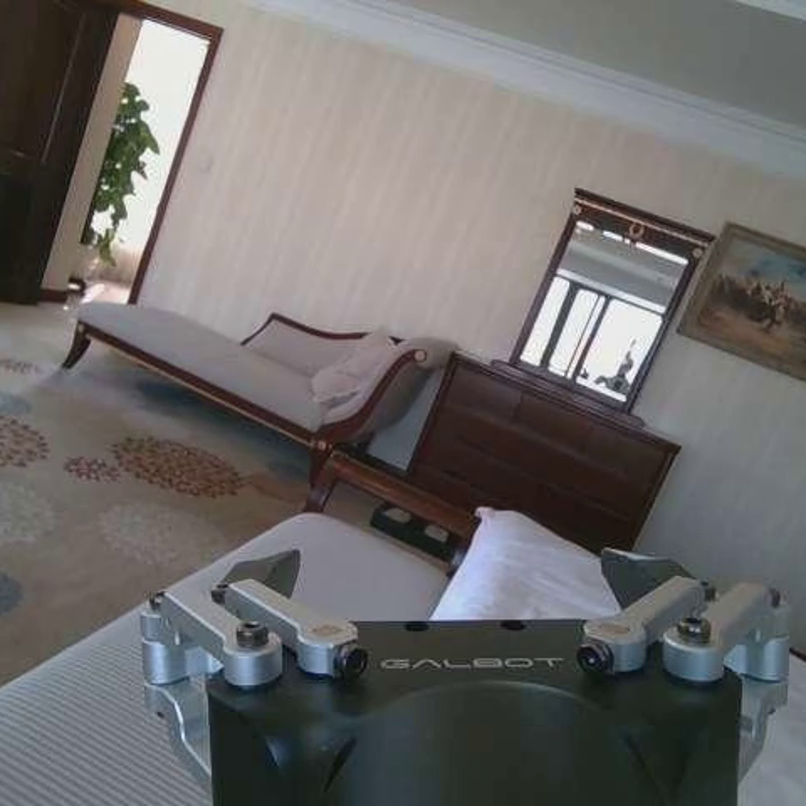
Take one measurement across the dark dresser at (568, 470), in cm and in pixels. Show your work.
Physical size ~ 113.8 cm
Endpoints: (430, 413), (650, 504)
Size in the image = sqrt((650 - 430)**2 + (504 - 413)**2) = 238 px
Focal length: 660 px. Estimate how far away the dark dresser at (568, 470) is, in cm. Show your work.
Distance = focal length * physical size / size in the image = 660 * 113.8 / 238 = 315.6 cm
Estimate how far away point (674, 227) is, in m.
3.361
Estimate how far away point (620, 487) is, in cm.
313.8
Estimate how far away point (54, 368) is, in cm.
343.8
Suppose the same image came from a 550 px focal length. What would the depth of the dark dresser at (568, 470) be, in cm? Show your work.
Distance = focal length * physical size / size in the image = 550 * 113.8 / 238 = 263.0 cm
